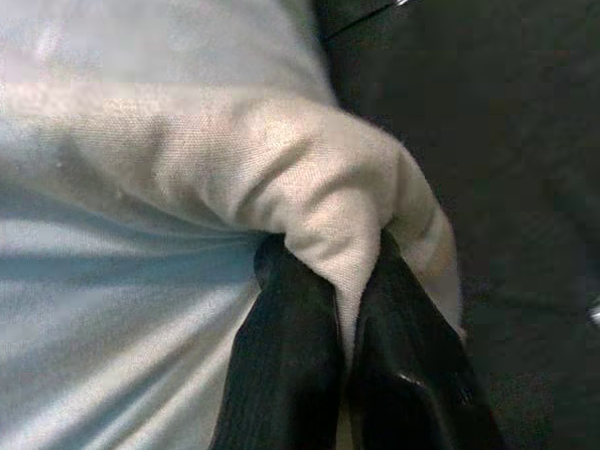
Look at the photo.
Q1. Is the surface at column 215, row 142 nearer than 10 cm to the camera or not? Reply YES or NO.
A1. YES

Q2. Estimate the distance from the camera to the surface at column 302, row 181. Use a full sentence.
A2. The image puts the surface at column 302, row 181 at a depth of 6.9 cm.

Q3. Check: the surface at column 302, row 273 nearer than 4 cm to camera? Reply YES or NO.
A3. NO

Q4. What's the camera depth reading for the surface at column 408, row 296? Use a full sentence.
A4. Measured from the camera, the surface at column 408, row 296 is 6.5 cm away.

Q5. does the surface at column 85, row 203 exceed 3 cm in distance from the camera
Reply YES or NO.
A5. YES

Q6. Need depth of the surface at column 306, row 273 from the camera. Use a full sentence.
A6. From where the picture was taken, the surface at column 306, row 273 is about 6.8 cm away.

Q7. What depth would a depth sensor at the camera report for the surface at column 364, row 343? Use a full sentence.
A7. The depth at the surface at column 364, row 343 is 6.5 cm.

